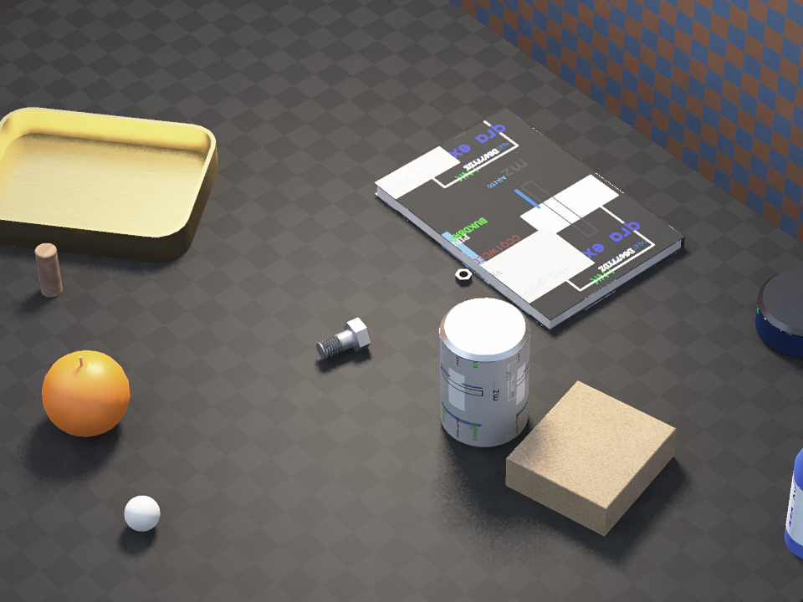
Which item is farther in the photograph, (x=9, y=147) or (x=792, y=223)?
(x=792, y=223)

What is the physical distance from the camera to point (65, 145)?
2347 mm

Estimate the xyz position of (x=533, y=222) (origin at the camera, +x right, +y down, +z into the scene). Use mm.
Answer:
(120, -71, 2239)

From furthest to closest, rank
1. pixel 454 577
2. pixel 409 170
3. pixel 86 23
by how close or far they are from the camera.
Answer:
pixel 86 23, pixel 409 170, pixel 454 577

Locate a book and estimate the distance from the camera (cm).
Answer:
(529, 218), 224.3 cm

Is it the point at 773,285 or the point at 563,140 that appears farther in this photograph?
the point at 563,140

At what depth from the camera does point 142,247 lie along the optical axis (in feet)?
7.282

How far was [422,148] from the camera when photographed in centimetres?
234.0

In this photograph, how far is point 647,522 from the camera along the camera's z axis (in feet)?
6.555

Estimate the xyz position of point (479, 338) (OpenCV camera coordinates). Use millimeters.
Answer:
(64, 30, 1998)

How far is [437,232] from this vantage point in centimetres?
223.2

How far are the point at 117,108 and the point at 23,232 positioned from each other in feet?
0.692

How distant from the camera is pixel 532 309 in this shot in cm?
216.7

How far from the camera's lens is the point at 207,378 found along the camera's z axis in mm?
2124

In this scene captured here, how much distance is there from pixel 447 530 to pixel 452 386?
0.119 metres

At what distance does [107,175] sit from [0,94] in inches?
6.77

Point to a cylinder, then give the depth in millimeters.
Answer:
(48,270), 2176 millimeters

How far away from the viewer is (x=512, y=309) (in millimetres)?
2021

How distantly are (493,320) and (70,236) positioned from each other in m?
0.438
